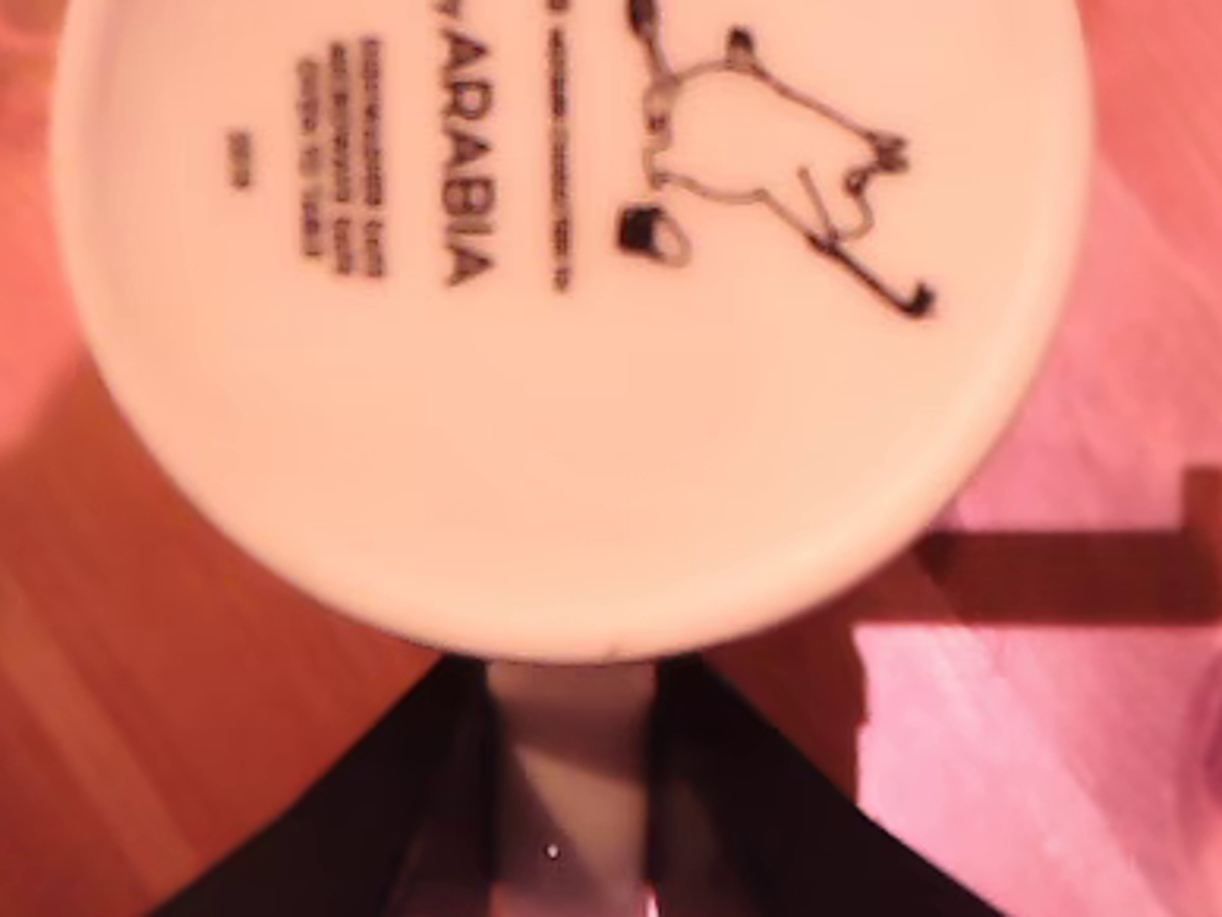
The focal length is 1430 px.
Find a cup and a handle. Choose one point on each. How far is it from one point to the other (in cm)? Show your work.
Cup: pixel (571, 140), depth ≈ 9.6 cm
Handle: pixel (571, 720), depth ≈ 11.2 cm
Offset in the image plane ≈ 4.3 cm
Depth offset = 11.2 - 9.6 = 1.6 cm
Total distance = √(offset in the image plane² + depth offset²) = √(4.3² + 1.6²) = 4.6 cm
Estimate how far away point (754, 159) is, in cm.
9.5
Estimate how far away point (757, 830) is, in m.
0.094
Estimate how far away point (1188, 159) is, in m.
0.173
